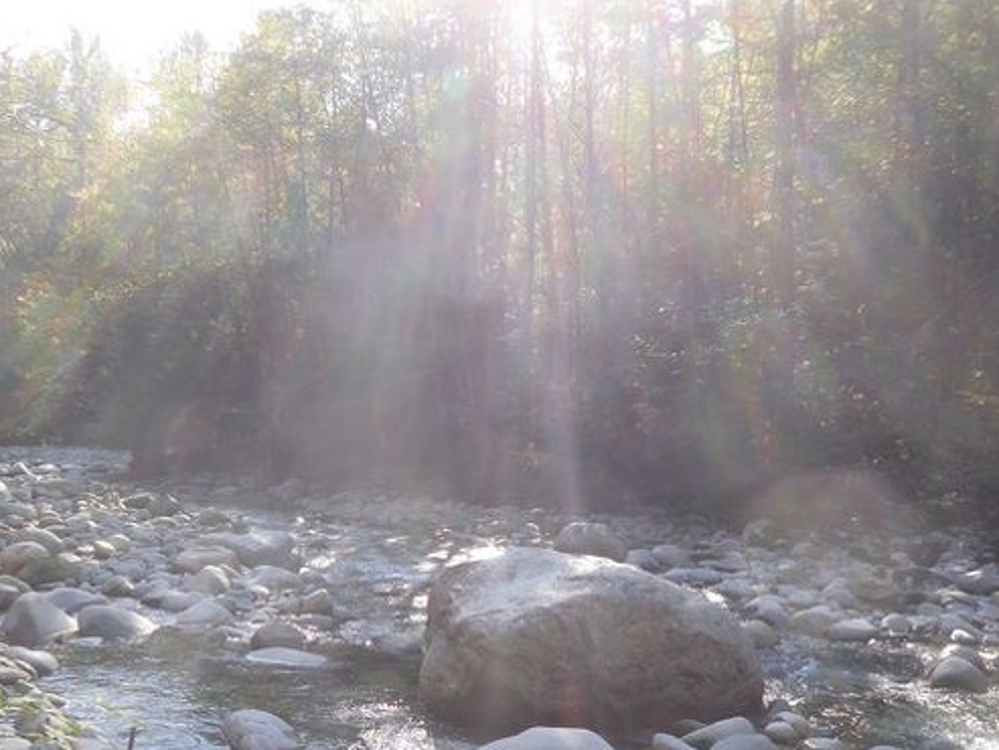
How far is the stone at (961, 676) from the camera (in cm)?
696.1
